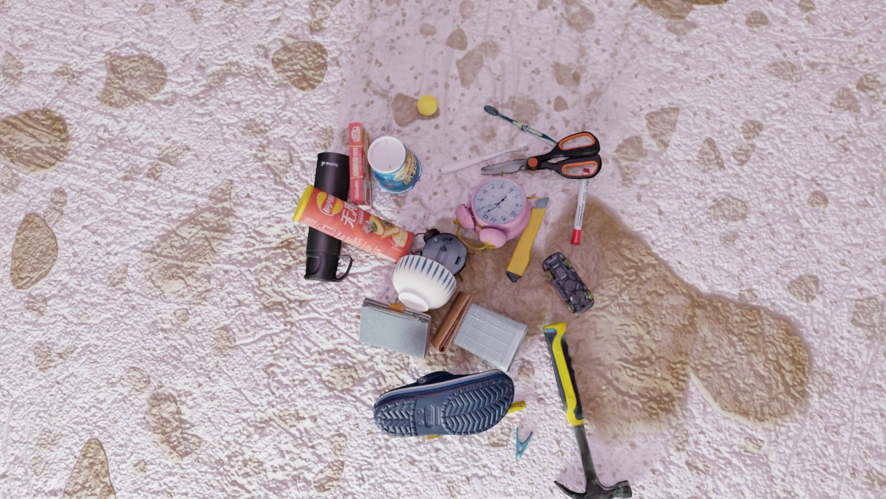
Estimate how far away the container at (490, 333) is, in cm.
114.4
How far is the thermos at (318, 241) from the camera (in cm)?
121.9
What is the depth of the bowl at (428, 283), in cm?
114.6
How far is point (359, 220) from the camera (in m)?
1.125
